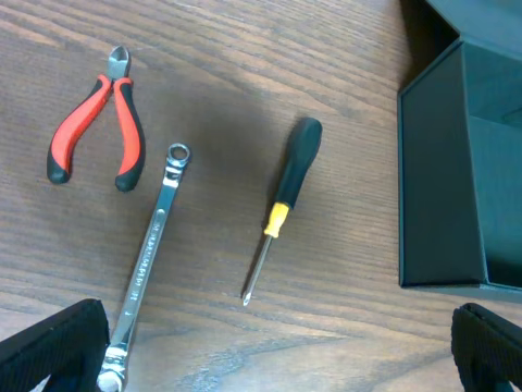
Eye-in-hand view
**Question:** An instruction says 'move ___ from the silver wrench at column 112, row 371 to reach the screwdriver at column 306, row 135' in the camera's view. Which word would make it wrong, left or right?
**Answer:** left

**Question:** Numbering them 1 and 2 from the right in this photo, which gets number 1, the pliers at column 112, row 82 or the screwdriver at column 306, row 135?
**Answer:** the screwdriver

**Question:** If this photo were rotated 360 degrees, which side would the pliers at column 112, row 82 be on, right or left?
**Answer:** left

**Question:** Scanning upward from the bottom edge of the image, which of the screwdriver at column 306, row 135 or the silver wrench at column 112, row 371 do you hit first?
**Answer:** the silver wrench

